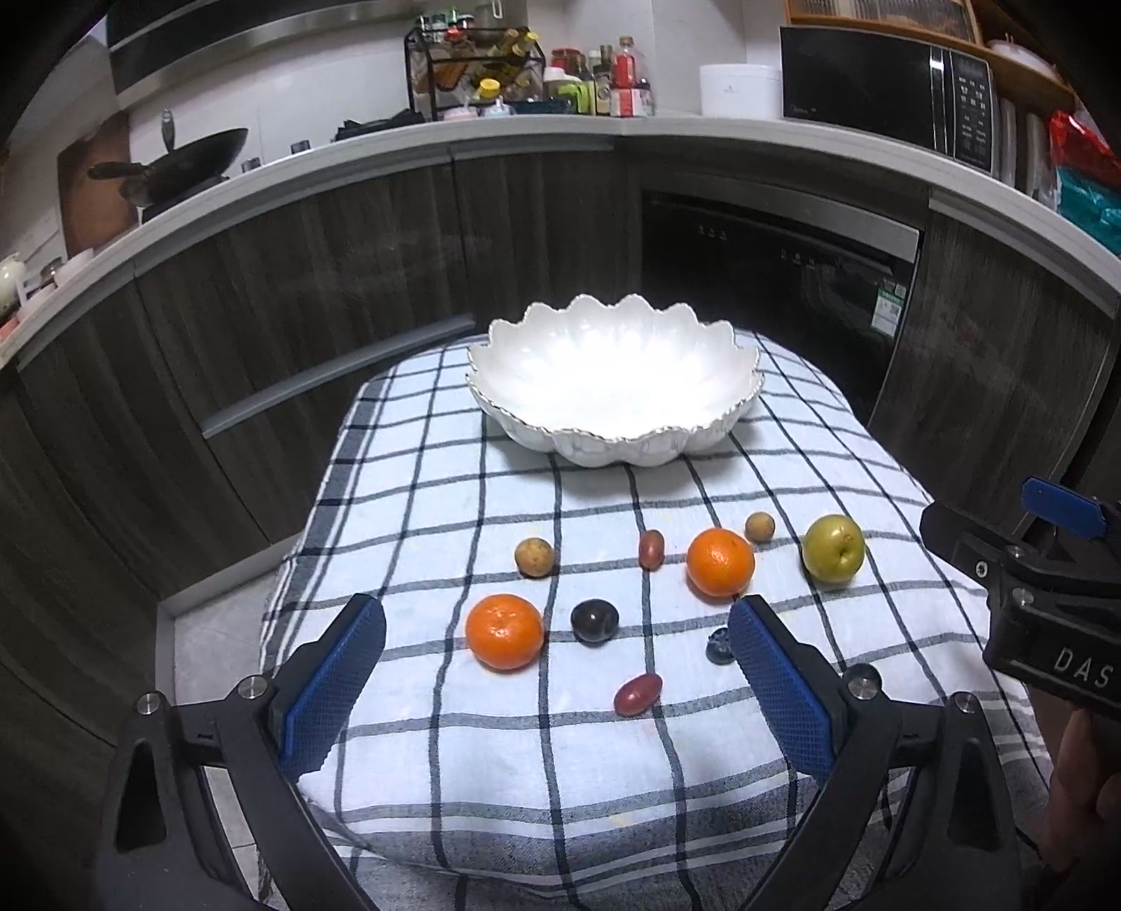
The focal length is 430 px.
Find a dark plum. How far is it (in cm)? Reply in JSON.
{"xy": [594, 622], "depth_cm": 23.8}
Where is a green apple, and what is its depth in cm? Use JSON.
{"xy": [834, 549], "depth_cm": 23.9}
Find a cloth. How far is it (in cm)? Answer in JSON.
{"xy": [561, 757], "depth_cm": 19.3}
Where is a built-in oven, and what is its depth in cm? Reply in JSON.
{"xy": [778, 281], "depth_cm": 61.8}
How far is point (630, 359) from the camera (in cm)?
49.2
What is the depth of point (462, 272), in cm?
74.2
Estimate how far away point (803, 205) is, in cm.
49.3
